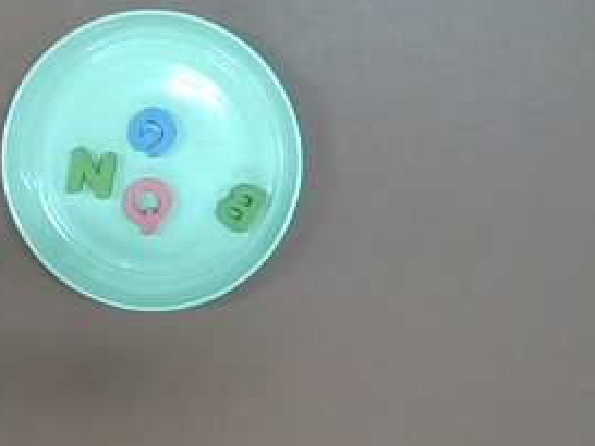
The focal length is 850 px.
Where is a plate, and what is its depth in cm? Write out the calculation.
Location: (149, 138)
Edges: (152, 11), (152, 310)
Span in the image = 310 − 11 = 299 px
Actual span ≈ 19.7 cm
Distance from the camera = focal length × actual span ÷ span in the image = 850 × 19.7 ÷ 299 = 56.0 cm
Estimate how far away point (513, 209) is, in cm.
57.9
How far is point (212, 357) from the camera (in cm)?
60.4
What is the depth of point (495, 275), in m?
0.588
